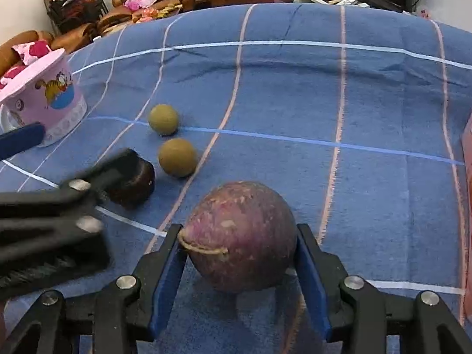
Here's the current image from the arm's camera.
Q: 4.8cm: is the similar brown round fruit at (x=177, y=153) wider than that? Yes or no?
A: No.
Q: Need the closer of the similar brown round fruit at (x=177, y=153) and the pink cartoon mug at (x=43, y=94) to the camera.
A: The similar brown round fruit.
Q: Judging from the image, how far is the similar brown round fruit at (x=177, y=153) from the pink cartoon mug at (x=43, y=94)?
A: 18.3cm.
